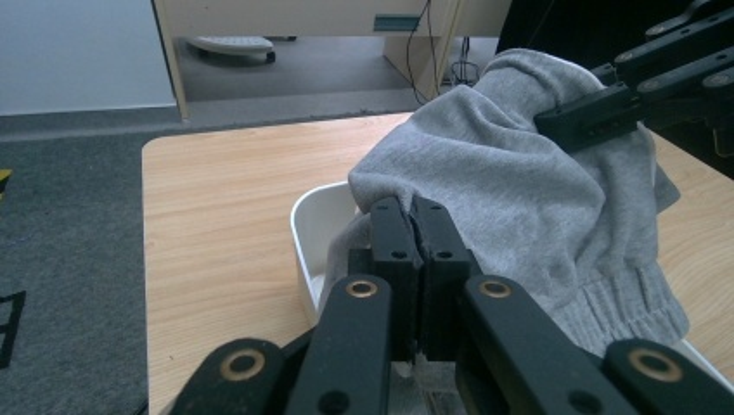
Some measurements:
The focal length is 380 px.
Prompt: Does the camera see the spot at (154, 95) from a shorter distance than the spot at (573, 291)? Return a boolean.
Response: false

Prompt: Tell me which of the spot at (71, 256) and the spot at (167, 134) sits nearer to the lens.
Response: the spot at (71, 256)

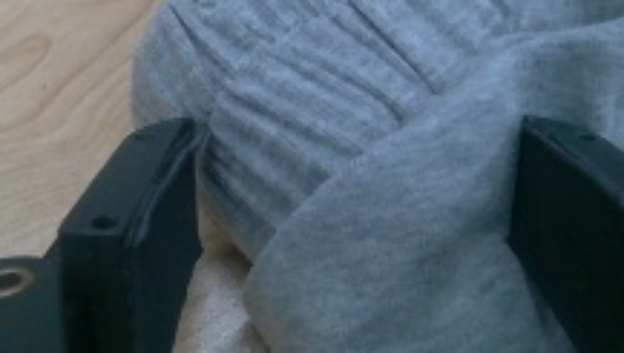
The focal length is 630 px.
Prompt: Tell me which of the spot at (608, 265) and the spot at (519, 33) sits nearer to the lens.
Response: the spot at (608, 265)

